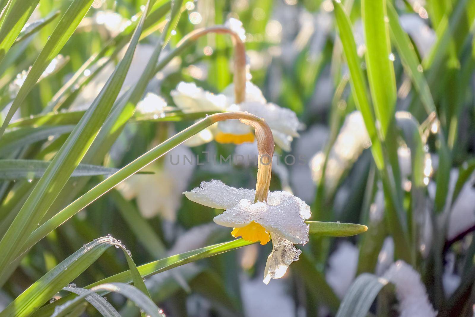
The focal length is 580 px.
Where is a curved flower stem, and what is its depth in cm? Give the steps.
Position in the image: (154, 155)
Edge pixels: (14, 260), (270, 130)
Size in the image = sqrt((270 - 14)^2 + (260 - 130)^2) = 287 px
True size ≈ 8.6 cm
Distance = focal length * true size / size in the image = 580 * 8.6 / 287 = 17.4 cm
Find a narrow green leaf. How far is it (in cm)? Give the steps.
Position in the image: (78, 116)
Edge pixels: (9, 124), (215, 112)
Size in the image = sqrt((215 - 9)^2 + (124 - 112)^2) = 206 px
True size ≈ 8.2 cm
Distance = focal length * true size / size in the image = 580 * 8.2 / 206 = 23.1 cm
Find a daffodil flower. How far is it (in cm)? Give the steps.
Position in the image: (259, 220)
Edge pixels: (200, 185), (302, 244)
Size in the image = sqrt((302 - 200)^2 + (244 - 185)^2) = 118 px
True size ≈ 3.6 cm
Distance = focal length * true size / size in the image = 580 * 3.6 / 118 = 17.7 cm
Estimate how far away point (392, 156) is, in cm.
26.1
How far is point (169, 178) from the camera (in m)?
0.306
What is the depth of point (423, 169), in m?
0.259
